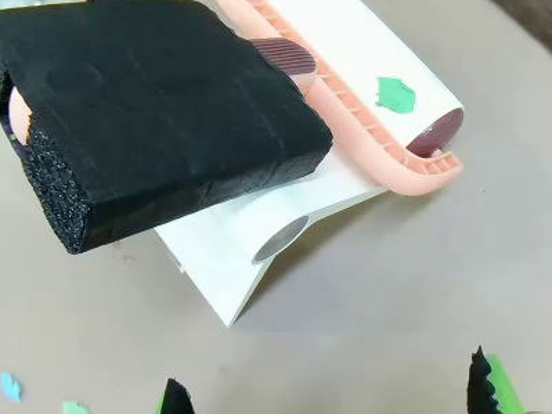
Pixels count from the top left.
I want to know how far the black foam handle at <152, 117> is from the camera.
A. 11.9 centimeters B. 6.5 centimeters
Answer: A
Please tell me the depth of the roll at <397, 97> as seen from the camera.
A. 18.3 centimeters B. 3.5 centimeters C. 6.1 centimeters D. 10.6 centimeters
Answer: A
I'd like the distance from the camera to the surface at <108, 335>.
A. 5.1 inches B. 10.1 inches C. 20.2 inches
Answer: B
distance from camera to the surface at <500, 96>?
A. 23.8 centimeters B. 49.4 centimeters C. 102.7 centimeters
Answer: A
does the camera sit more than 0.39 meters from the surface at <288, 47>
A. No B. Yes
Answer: A
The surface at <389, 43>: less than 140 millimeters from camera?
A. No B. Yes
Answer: A
